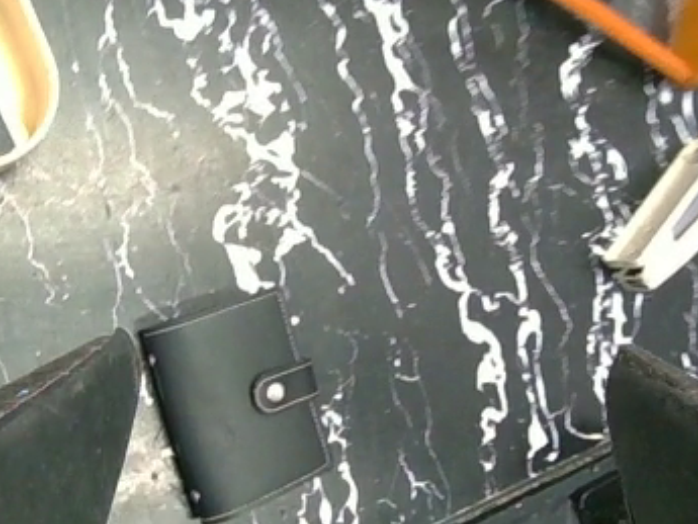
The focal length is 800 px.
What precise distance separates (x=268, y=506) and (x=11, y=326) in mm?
164

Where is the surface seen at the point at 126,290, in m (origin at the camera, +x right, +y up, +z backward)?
(-0.112, -0.014, -0.404)

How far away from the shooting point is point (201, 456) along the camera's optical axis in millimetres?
400

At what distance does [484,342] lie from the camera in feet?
1.690

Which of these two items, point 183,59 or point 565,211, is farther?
point 565,211

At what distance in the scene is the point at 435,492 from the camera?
48.8 cm

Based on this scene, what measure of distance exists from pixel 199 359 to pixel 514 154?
0.264 m

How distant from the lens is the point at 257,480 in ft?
1.346

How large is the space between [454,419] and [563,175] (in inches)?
7.64

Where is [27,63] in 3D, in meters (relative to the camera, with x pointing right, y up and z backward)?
(-0.146, 0.090, -0.364)

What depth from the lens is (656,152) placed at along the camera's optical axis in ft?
2.016

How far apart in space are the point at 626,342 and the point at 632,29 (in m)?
0.232

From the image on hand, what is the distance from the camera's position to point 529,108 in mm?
549

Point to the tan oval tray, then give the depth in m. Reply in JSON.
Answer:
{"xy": [39, 71], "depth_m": 0.359}

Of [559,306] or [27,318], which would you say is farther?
[559,306]

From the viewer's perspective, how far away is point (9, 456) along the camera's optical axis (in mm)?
101

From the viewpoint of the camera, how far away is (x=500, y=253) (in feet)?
1.731

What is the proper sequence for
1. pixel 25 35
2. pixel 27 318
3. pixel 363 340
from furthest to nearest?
pixel 363 340
pixel 27 318
pixel 25 35
